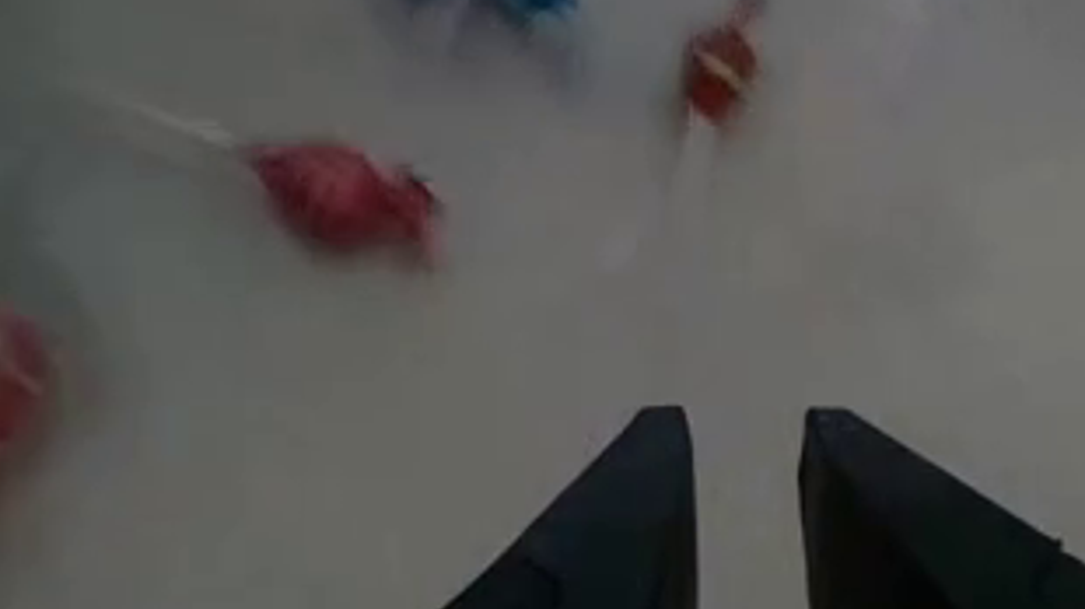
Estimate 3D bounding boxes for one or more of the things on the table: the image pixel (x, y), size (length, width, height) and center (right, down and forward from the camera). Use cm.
red lollipop: [330, 194], [3.8, 1.7, 1.5], [-4.3, -2.2, 25.0] cm

